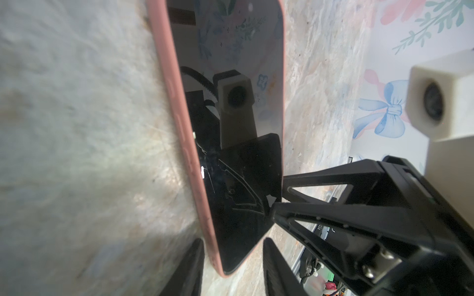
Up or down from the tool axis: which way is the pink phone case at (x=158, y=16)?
up
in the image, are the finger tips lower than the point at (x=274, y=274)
no
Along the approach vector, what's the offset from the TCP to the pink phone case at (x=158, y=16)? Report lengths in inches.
0.3 in
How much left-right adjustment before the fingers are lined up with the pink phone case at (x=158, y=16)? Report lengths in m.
0.024 m to the left
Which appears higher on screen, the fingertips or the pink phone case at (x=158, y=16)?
the pink phone case at (x=158, y=16)
